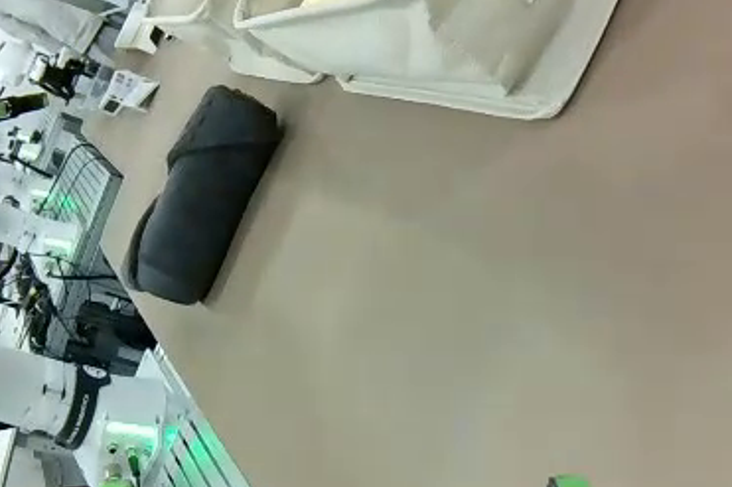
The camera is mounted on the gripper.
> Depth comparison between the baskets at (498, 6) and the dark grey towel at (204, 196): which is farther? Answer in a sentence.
Of the baskets at (498, 6) and the dark grey towel at (204, 196), the one sitting further away is the dark grey towel.
